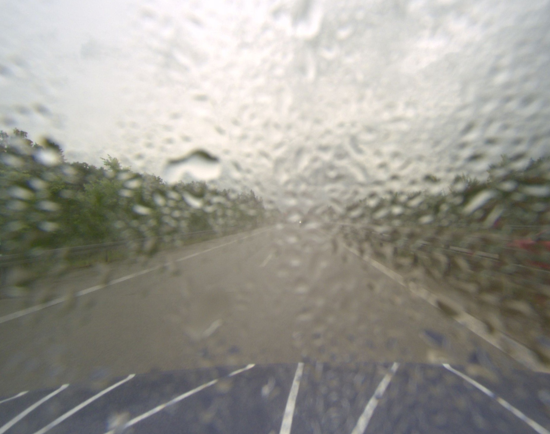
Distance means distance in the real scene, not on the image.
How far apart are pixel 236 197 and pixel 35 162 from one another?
35675 millimetres

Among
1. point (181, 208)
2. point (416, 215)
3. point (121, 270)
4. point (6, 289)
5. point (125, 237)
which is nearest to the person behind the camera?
point (6, 289)

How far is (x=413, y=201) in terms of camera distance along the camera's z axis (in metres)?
45.4

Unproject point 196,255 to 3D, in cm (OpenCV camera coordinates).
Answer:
(-369, 187, 1398)

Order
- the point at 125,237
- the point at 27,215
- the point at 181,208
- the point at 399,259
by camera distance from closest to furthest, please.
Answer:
1. the point at 399,259
2. the point at 27,215
3. the point at 125,237
4. the point at 181,208

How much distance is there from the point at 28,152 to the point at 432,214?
63899 millimetres

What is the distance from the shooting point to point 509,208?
24.2m

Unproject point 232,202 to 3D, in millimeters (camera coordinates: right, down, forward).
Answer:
(-7204, -2511, 51389)

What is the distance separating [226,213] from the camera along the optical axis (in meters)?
42.4

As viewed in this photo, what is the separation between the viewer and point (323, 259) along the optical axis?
1074 centimetres

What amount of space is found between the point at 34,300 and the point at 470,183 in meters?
37.6

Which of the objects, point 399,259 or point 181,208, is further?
point 181,208

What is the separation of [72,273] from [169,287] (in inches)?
208

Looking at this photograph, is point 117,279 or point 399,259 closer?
point 117,279

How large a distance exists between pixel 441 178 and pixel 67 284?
43.1 m

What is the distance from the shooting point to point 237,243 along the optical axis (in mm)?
20094

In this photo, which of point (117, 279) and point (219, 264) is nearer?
point (117, 279)

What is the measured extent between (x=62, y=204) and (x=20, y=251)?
9.92 ft

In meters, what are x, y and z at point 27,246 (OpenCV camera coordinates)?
(-9.53, 1.19, 12.01)

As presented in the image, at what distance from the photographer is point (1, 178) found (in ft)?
39.6

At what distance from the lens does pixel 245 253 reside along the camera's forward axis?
1381 centimetres

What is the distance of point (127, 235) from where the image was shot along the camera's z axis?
18691 mm

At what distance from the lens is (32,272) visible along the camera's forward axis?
435 inches
